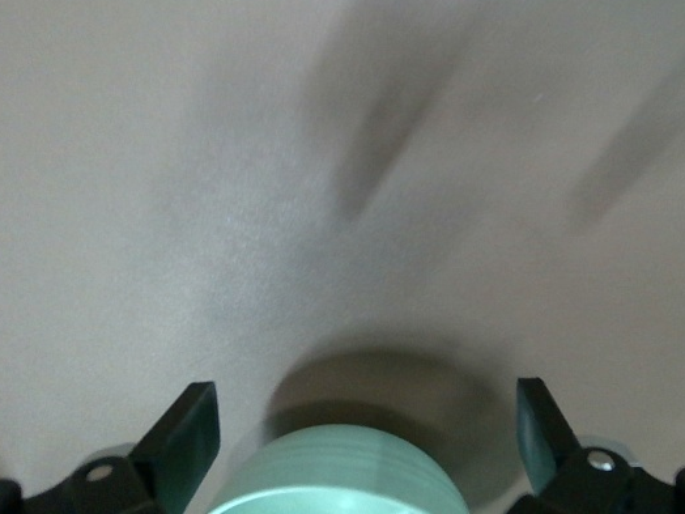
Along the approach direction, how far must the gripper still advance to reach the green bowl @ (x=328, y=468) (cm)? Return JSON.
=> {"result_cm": 4.0}
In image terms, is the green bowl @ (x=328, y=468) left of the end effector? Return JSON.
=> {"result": true}
